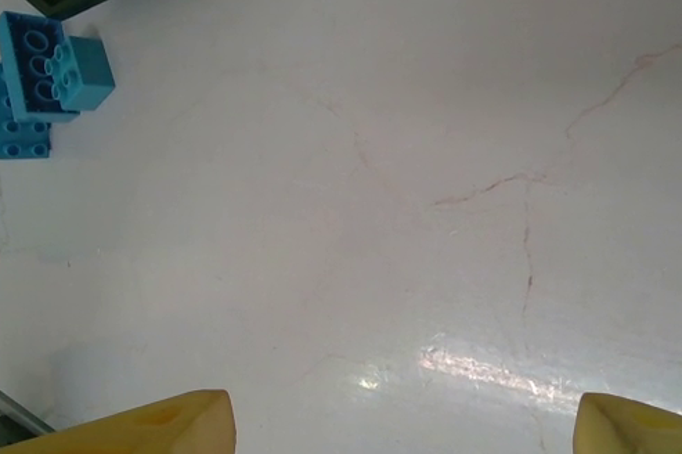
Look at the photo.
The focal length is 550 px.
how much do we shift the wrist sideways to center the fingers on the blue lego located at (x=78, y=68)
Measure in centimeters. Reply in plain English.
18.5 cm left to line up with the blue lego located at (x=78, y=68).

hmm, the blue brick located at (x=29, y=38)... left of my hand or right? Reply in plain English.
Confirmed: left.

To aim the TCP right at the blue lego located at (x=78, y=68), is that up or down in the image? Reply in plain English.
The answer is up.

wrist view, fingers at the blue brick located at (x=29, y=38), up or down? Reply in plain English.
Camera frame says up.

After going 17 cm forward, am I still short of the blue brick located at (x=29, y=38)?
Yep.

